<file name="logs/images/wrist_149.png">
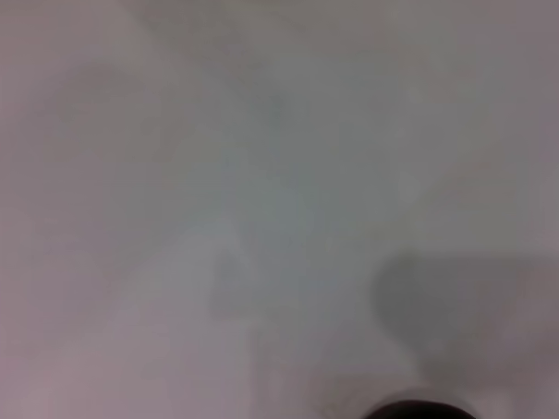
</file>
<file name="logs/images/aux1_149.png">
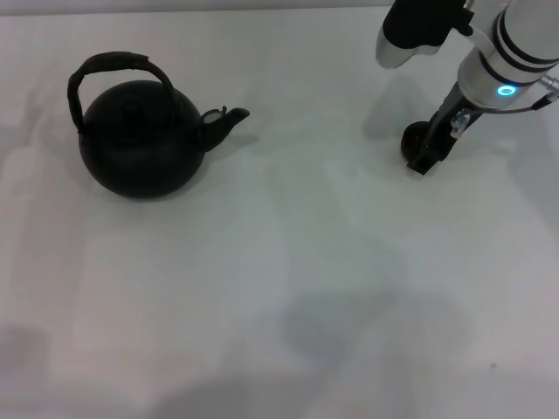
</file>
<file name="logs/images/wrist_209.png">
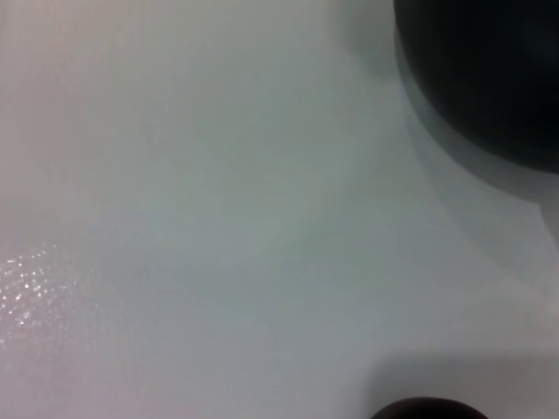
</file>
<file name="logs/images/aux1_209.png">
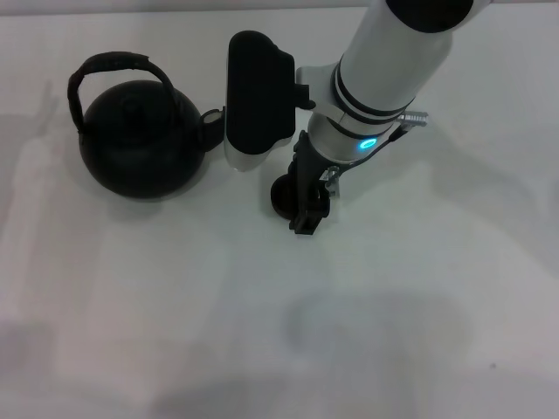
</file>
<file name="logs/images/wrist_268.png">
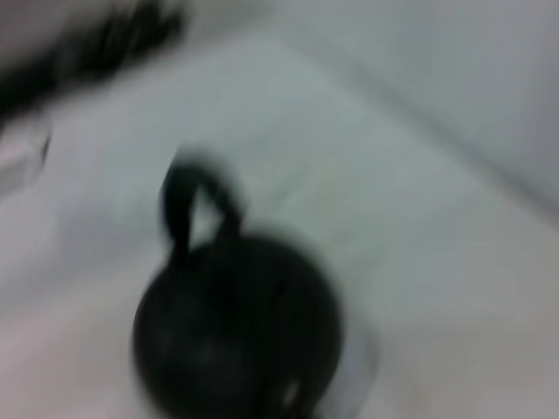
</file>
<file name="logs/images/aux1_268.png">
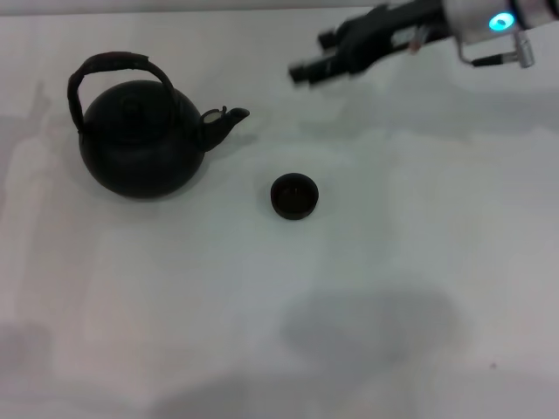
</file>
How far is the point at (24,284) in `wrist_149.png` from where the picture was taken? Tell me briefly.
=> Close to 0.186 metres.
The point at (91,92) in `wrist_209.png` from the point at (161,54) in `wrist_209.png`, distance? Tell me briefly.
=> 0.030 metres
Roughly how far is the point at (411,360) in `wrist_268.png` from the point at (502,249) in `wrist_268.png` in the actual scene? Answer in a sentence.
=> I get 0.124 metres.
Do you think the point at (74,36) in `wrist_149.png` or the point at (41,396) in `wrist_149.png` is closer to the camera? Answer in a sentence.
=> It looks like the point at (41,396) in `wrist_149.png` is nearer.
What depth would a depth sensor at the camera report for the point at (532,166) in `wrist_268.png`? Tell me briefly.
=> Roughly 0.473 metres from the viewpoint.
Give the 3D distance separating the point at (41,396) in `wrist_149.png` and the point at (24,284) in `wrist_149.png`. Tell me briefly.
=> 0.036 metres
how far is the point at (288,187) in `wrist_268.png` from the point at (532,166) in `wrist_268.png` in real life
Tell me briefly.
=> About 0.217 metres, straight-line.
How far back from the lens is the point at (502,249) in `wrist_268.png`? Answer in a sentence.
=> The point at (502,249) in `wrist_268.png` sits about 0.435 metres away.
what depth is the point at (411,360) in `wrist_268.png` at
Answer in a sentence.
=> The camera is 0.378 metres from the point at (411,360) in `wrist_268.png`.
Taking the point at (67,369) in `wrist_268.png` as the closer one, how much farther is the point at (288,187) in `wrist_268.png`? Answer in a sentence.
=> That's about 0.114 metres.
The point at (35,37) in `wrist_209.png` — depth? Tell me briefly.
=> Roughly 0.215 metres from the viewpoint.
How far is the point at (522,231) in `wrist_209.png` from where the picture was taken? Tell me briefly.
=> Depth: 0.226 metres.
